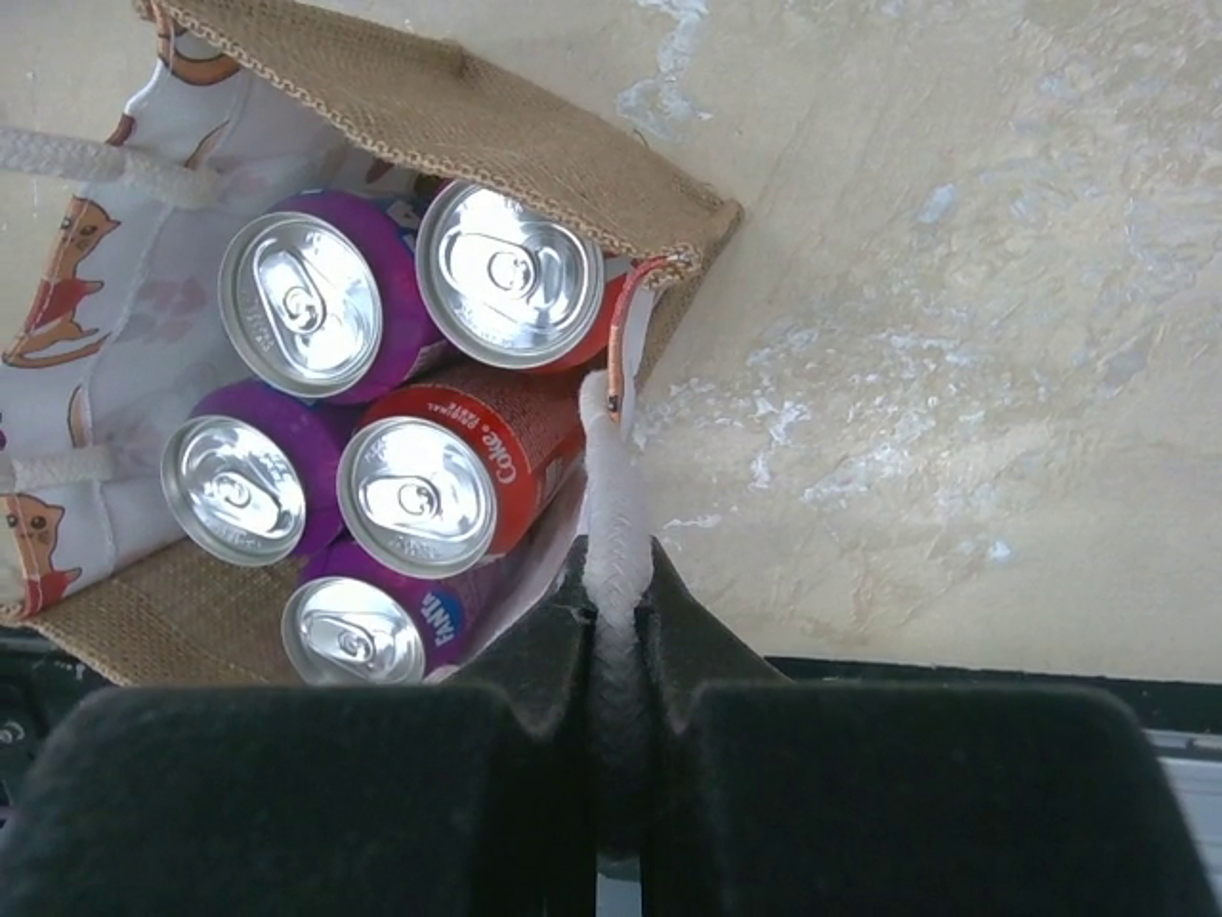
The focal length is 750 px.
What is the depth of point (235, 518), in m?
0.25
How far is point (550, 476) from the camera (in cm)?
25.0
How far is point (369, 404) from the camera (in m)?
0.25
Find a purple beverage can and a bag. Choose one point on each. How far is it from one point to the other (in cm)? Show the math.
Purple beverage can: pixel (325, 314), depth ≈ 21.4 cm
Bag: pixel (329, 85), depth ≈ 16.8 cm
Gap across the image ≈ 4.6 cm
Depth gap = 21.4 − 16.8 = 4.6 cm
Straight-line distance = √(gap across the image² + depth gap²) = √(4.6² + 4.6²) = 6.5 cm
